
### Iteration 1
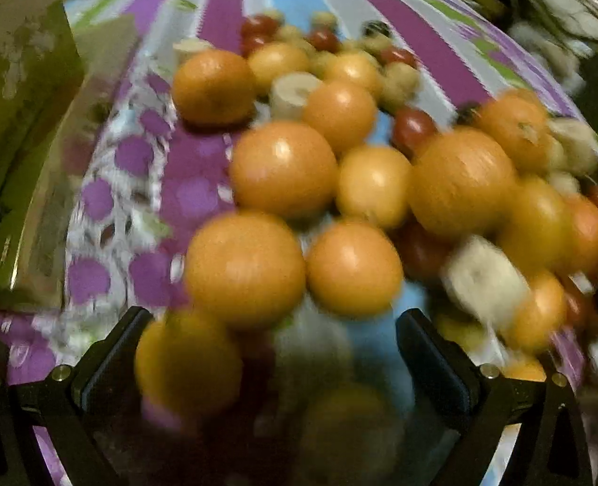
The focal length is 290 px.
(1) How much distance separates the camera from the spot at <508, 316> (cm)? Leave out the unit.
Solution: 8.2
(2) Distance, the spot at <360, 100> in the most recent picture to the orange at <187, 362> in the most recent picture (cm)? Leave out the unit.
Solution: 11.7
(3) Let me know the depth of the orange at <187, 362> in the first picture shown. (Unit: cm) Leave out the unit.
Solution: 7.1

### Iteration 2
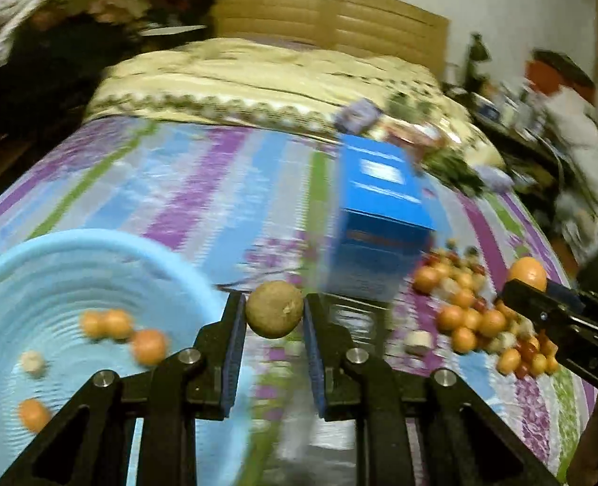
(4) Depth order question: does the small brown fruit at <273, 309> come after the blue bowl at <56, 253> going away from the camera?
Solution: No.

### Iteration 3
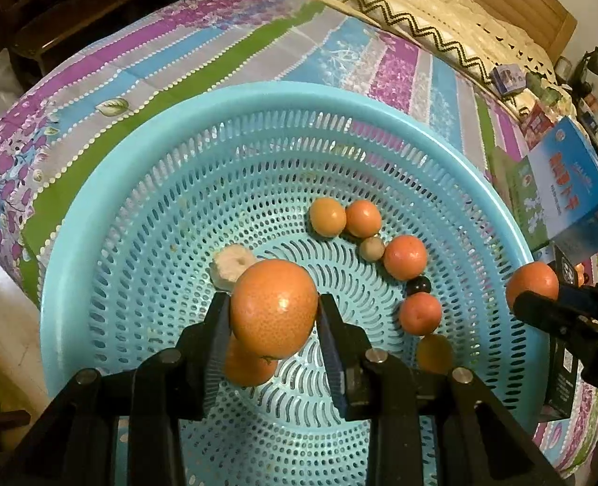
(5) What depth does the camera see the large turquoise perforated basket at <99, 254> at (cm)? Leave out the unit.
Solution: 12.2
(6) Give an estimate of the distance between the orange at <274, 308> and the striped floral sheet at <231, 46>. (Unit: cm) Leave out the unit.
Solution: 43.5
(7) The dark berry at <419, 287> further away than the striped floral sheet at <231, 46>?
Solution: No.
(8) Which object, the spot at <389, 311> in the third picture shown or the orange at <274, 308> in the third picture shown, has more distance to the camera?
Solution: spot at <389, 311> in the third picture shown
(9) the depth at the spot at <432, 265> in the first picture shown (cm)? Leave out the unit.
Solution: 10.9
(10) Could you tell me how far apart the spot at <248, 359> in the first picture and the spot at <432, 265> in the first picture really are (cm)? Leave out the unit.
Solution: 8.0
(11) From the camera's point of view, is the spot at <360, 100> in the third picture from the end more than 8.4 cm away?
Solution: Yes.
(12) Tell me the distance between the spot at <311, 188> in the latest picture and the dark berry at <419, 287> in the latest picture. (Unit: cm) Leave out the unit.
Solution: 14.2
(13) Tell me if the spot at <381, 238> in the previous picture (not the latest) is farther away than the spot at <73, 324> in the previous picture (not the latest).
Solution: No.
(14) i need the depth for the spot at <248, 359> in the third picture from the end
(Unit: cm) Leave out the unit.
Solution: 9.9
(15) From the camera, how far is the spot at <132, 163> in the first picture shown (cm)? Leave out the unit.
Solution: 11.0
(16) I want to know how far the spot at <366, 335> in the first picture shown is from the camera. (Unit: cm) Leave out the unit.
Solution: 10.8
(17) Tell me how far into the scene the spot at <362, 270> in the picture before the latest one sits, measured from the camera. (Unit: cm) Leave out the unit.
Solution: 26.0
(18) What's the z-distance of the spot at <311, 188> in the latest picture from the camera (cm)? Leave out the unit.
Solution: 27.3
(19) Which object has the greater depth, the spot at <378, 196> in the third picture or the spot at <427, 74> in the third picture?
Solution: spot at <427, 74> in the third picture
